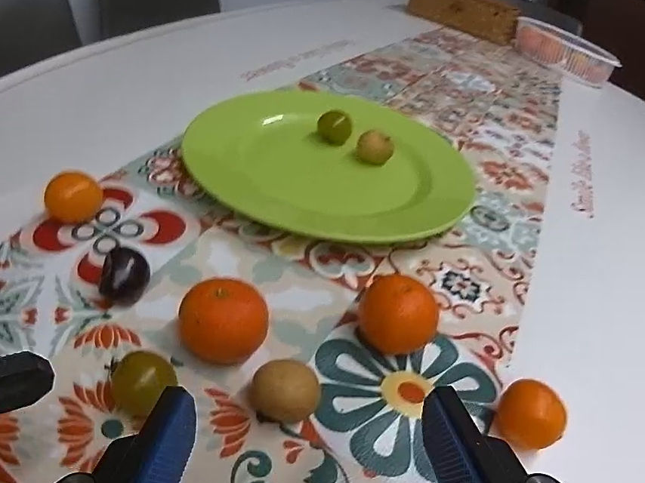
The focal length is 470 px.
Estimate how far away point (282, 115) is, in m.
0.388
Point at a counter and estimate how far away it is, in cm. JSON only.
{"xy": [642, 324], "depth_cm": 27.3}
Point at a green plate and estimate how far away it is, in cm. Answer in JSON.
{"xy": [273, 180], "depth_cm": 32.1}
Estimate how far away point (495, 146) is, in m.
0.446
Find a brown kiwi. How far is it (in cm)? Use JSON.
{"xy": [285, 389], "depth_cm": 18.0}
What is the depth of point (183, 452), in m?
0.112
